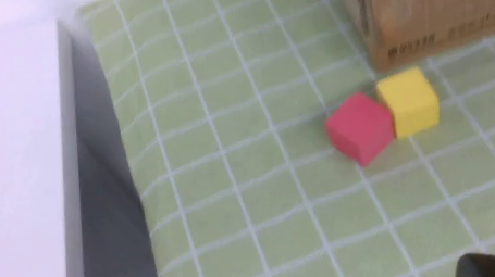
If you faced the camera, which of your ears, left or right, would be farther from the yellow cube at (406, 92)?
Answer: Right
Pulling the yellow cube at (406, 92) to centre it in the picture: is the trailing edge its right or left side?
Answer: Right
